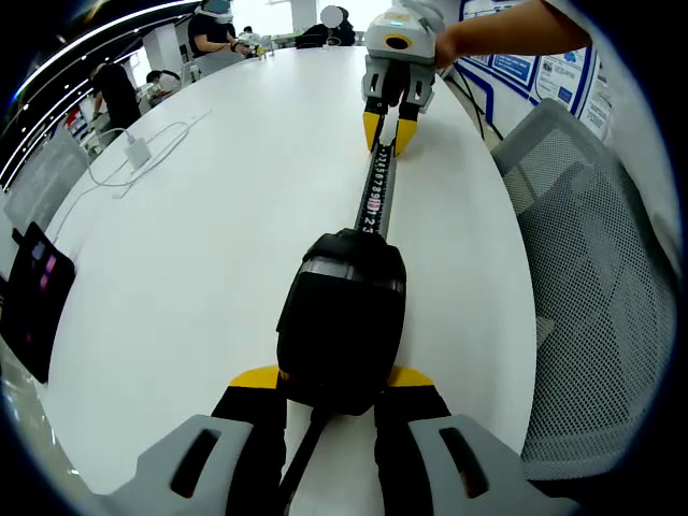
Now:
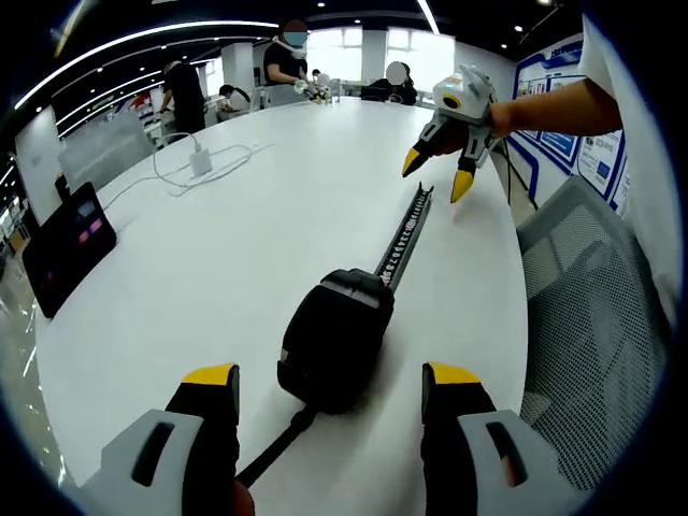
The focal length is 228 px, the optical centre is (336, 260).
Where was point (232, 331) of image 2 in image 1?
[216, 334]
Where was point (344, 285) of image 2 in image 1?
[339, 260]
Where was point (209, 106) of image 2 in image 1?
[140, 97]
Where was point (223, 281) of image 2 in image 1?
[189, 278]
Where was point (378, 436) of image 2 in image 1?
hidden
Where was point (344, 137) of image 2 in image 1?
[286, 88]
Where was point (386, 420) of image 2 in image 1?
hidden
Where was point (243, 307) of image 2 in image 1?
[219, 303]
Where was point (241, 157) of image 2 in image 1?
[179, 134]
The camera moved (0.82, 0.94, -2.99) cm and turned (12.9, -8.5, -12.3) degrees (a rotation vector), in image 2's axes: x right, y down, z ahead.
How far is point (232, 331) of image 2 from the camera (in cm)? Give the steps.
Same point in image 1: (216, 334)
Lens distortion: too large to triangulate
Depth ≈ 18.2 cm
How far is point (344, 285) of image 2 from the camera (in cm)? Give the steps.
Same point in image 1: (339, 260)
Lens distortion: small
With the camera's turn undone = (339, 260) rotated by (-12.9, 8.5, 12.3) degrees = (368, 317)
Disparity in y = 317 - 285 = 32 px
Pixels from centre = 317 - 260 = 57 px
Depth = (focal length * move down - pixels from centre * move ahead) / disparity = (228 * 0.94 - 57 * (-2.99)) / 32 = (214.32 - (-170.43)) / 32 = 384.75 / 32 = 12.0 cm
